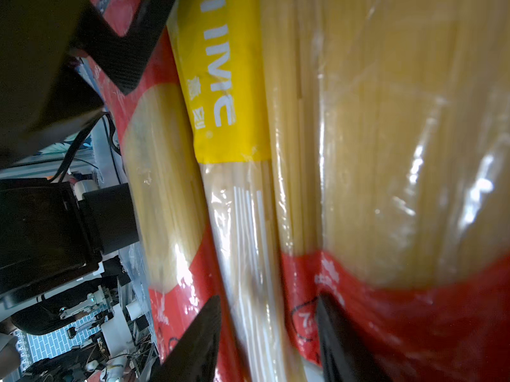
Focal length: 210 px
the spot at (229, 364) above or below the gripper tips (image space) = below
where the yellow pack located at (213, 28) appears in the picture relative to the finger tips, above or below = above
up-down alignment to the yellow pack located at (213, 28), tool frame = up: 4.0 in
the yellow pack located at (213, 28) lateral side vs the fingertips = left
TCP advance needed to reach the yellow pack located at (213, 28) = 1.4 in
